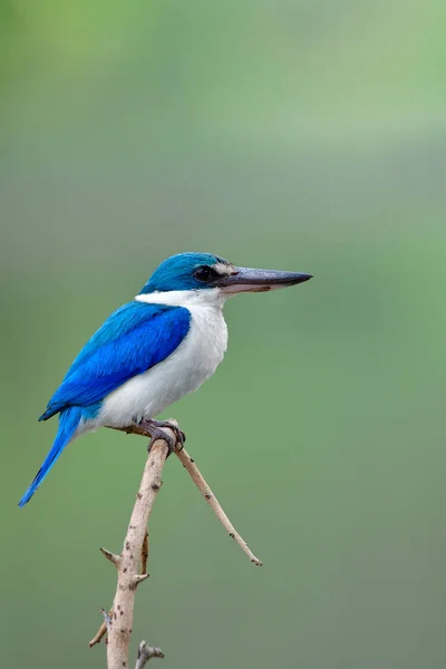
Quick check: width of the bird @ 153,350? (Unit: millimetres) Just the number.
=> 67
Camera distance of the bird @ 153,350? (Unit: millimetres) Just the number.
=> 724
